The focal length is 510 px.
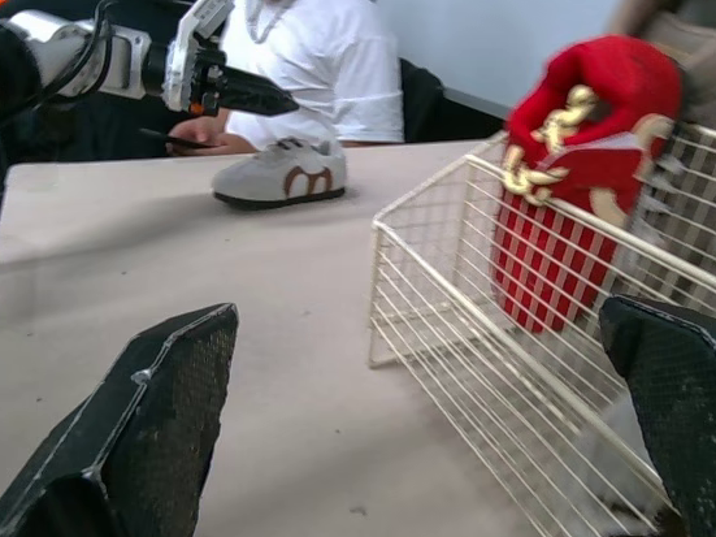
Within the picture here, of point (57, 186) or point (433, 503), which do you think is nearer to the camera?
point (433, 503)

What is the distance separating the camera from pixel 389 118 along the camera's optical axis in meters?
0.945

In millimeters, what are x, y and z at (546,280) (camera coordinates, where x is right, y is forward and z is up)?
(100, 266, -6)

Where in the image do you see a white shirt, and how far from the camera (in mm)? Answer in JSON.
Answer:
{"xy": [309, 66], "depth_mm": 992}

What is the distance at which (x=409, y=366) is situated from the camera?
0.347 meters

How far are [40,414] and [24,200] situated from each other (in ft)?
1.084

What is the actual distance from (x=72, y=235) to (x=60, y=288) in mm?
90

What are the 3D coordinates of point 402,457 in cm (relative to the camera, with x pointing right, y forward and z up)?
(2.5, 28.3, -10.6)

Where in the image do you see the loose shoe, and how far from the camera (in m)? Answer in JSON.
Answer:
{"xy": [281, 170], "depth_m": 0.552}

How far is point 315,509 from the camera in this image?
9.91 inches

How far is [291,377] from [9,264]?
0.898ft

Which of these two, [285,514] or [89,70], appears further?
[89,70]

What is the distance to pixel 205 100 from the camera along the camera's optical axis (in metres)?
0.470

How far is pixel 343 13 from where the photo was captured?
96.8 centimetres

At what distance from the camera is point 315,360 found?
347 millimetres

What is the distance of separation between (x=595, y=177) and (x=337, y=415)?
19.6 cm

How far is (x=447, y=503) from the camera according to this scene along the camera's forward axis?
0.848 ft

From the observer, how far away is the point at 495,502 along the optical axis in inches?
10.26

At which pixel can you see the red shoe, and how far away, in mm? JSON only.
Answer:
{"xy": [576, 181], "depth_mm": 234}

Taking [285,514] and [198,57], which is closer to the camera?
[285,514]
